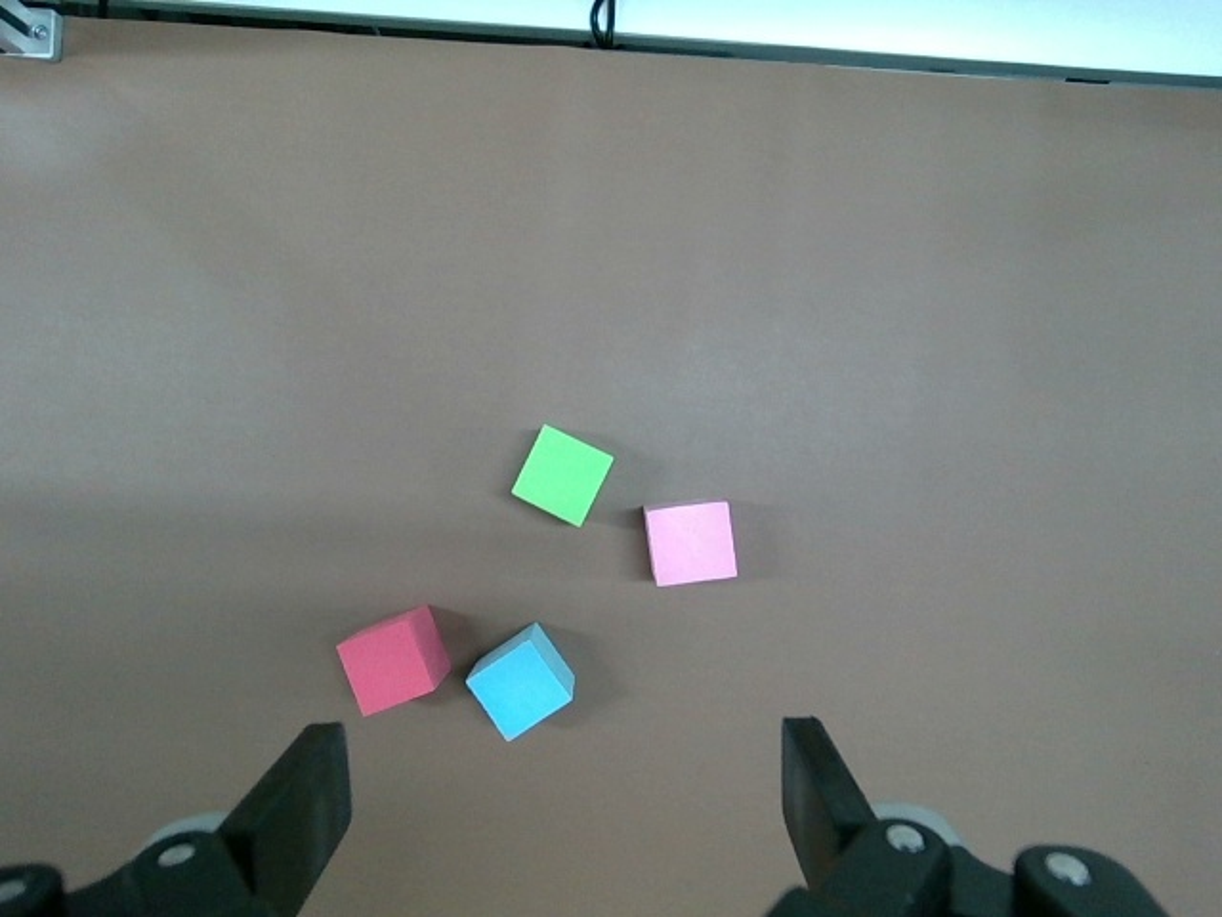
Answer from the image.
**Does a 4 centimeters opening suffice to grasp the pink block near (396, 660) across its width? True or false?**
False

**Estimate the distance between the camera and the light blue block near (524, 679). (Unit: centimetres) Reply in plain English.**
The depth is 56.6 centimeters.

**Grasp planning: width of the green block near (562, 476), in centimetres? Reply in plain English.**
Somewhere near 5.8 centimeters.

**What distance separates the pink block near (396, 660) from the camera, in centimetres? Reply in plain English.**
56.8 centimeters from the camera.

